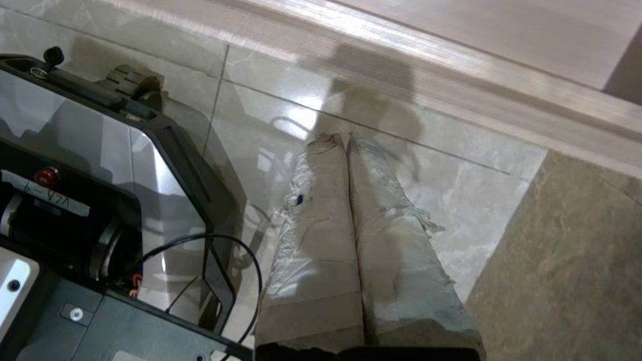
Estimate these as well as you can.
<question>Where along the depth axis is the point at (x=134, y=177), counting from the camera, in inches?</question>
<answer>20.5 in</answer>
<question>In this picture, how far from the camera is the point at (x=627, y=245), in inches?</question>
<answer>19.7 in</answer>
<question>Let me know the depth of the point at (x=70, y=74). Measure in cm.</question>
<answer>53.5 cm</answer>
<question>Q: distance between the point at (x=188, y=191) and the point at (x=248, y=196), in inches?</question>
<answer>9.9 in</answer>
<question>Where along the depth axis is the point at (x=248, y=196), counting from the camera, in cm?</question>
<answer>79.5 cm</answer>
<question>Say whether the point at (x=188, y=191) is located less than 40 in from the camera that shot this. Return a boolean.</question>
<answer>true</answer>
